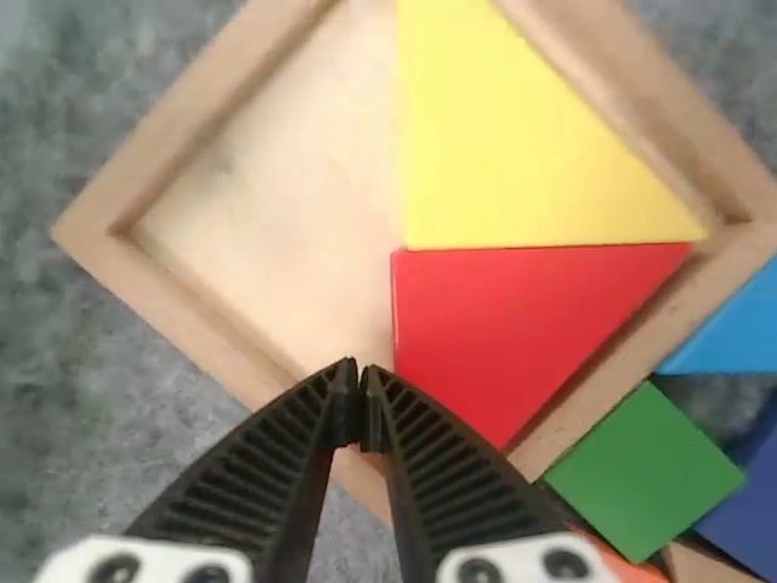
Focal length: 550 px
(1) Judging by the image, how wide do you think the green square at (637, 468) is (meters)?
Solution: 0.036 m
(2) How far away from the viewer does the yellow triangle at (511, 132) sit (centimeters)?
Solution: 12.4 cm
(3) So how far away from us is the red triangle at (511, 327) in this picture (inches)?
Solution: 5.2 in
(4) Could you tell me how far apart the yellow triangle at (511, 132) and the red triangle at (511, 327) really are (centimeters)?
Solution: 4.5 cm
